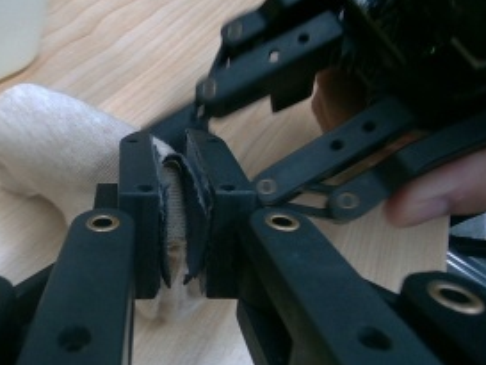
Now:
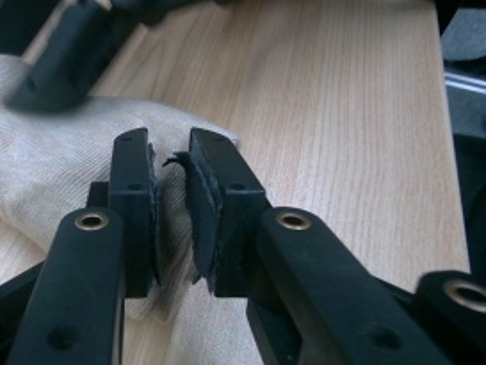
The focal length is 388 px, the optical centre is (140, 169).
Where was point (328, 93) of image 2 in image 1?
[355, 228]
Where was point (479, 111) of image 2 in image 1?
hidden
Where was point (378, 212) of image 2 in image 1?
hidden
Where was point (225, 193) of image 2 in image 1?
on the gripper
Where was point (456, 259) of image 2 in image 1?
out of view
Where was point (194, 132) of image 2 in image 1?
on the gripper
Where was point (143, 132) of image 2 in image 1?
on the gripper
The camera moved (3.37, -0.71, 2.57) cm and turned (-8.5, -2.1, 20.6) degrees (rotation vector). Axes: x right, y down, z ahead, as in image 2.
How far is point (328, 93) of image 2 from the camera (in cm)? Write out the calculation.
Match in image 1: (355, 228)
Lens distortion: small
With the camera's turn undone = (355, 228) rotated by (8.5, 2.1, -20.6) degrees = (371, 88)
Parallax in x = 371 - 328 = 43 px
Pixels from centre = 371 - 140 = 231 px
Depth = (focal length * move right - pixels from centre * move ahead) / parallax = (388 * 3.37 - 231 * 2.57) / 43 = (1307.56 - 593.67) / 43 = 713.89 / 43 = 16.6 cm
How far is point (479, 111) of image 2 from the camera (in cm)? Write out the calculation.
Match in image 1: hidden, so can't triangulate
Depth by eye: about 93.3 cm
